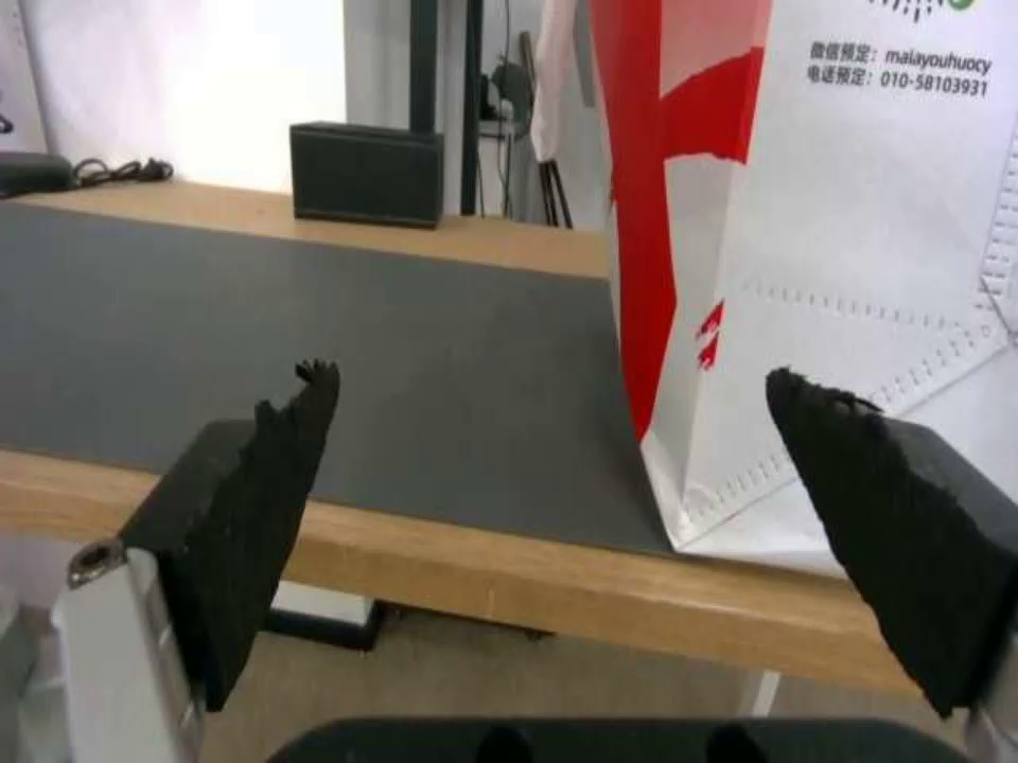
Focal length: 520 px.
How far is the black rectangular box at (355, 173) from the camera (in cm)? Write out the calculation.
Real span ≈ 21.1 cm
Edge pixels: (292, 168), (443, 180)
Apparent span = √((443 − 292)² + (180 − 168)²) = 151 px
Depth = focal length × real span ÷ apparent span = 520 × 21.1 ÷ 151 = 72.7 cm
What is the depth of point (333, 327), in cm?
45.7
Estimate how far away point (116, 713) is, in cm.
6.1
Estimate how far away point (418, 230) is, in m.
0.748
